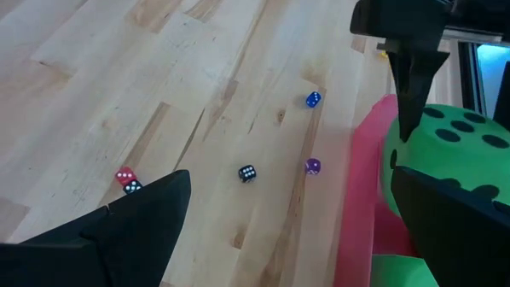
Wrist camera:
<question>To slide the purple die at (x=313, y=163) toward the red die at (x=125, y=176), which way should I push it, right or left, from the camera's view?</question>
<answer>left</answer>
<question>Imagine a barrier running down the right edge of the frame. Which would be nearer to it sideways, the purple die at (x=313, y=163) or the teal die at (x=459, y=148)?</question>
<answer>the teal die</answer>
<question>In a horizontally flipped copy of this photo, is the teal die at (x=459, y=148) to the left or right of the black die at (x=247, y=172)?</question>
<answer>left</answer>
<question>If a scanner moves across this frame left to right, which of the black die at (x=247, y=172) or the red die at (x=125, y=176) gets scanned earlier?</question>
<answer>the red die</answer>
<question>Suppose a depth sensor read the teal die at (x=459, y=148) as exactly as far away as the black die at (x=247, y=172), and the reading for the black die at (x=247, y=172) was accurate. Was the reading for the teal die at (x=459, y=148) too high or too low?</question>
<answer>too high</answer>
